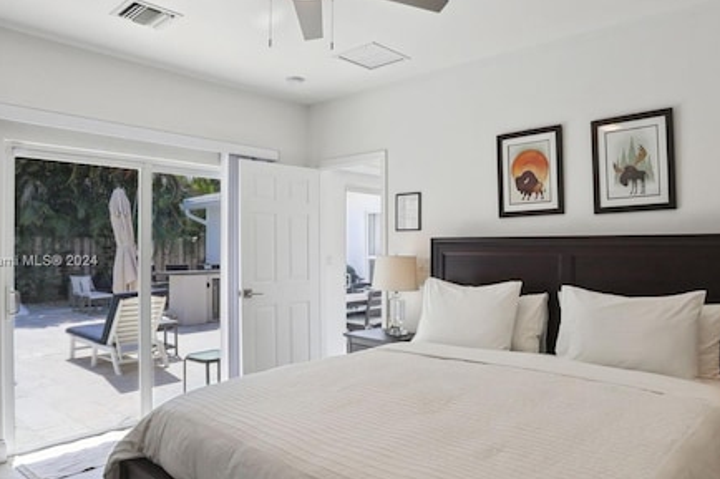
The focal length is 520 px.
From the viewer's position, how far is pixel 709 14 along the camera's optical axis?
8.81 feet

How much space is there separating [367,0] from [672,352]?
2.39m

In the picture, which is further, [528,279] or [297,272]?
[297,272]

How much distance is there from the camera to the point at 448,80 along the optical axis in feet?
12.8

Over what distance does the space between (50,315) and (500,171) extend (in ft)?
10.7

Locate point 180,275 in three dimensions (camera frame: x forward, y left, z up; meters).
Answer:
(4.41, 1.44, -0.30)

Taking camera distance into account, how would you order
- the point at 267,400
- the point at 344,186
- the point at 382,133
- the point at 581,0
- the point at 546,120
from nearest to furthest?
the point at 267,400 → the point at 581,0 → the point at 546,120 → the point at 382,133 → the point at 344,186

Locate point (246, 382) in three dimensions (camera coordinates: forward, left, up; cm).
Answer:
(233, 49, -63)

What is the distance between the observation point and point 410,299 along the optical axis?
411 centimetres

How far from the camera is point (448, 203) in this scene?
3901mm

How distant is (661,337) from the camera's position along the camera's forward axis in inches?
90.5

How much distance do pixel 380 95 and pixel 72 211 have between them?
2.47 meters

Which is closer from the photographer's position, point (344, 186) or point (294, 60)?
point (294, 60)

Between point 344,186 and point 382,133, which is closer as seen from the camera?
point 382,133

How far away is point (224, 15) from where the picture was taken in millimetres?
3160

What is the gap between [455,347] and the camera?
302 cm

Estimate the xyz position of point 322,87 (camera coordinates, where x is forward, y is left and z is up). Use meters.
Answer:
(4.48, 0.29, 1.28)

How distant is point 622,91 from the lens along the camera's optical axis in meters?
3.01

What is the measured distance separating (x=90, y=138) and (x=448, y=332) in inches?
110

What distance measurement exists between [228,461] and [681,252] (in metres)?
2.43

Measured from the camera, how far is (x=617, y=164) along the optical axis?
301 cm

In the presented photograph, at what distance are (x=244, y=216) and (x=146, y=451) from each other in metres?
2.45

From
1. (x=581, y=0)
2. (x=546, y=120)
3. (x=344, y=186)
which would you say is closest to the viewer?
(x=581, y=0)
